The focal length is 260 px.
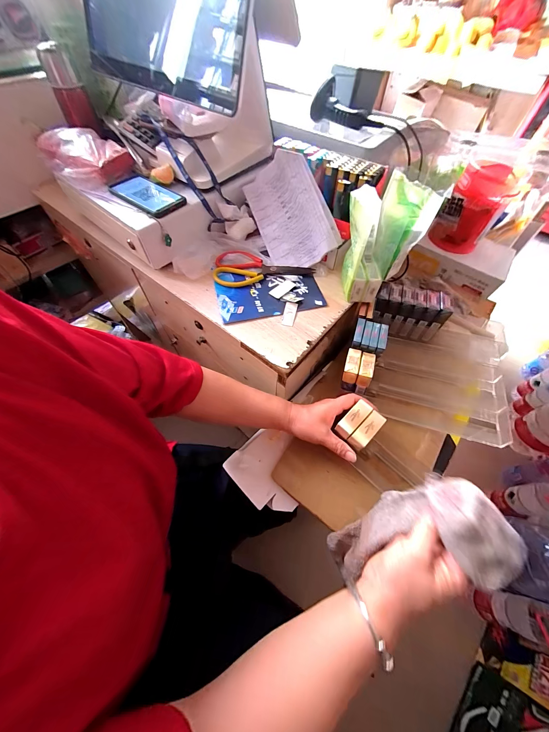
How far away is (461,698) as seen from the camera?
2.366 feet

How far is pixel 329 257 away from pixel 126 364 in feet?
1.374

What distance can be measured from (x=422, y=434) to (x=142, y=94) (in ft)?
2.932

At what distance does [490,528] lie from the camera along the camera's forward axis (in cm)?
25.2

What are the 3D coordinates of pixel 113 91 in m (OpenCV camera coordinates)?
(-0.363, -0.615, 0.583)

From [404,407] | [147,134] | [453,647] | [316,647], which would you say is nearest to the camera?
[316,647]

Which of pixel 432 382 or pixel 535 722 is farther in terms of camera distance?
pixel 535 722

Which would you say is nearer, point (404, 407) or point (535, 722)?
point (404, 407)

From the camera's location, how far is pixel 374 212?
0.422 m

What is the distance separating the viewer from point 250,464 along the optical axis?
1.450ft

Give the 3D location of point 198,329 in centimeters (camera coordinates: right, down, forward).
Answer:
(-16.0, -7.7, 54.8)

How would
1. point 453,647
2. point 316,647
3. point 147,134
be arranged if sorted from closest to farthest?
1. point 316,647
2. point 147,134
3. point 453,647

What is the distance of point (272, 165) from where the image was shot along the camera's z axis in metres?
0.515

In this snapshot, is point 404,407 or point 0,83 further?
point 0,83

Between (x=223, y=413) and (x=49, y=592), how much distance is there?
0.247 m

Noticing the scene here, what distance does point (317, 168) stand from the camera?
0.513 metres

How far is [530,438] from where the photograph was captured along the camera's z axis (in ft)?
3.400

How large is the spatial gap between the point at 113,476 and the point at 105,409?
2.50 inches

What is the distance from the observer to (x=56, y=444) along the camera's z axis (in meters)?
0.205

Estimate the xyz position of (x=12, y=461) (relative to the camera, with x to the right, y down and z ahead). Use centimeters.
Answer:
(-17.8, 6.5, 17.7)

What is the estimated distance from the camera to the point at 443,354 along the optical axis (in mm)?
541

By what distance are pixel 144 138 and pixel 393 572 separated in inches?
32.79

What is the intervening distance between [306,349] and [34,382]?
13.18 inches
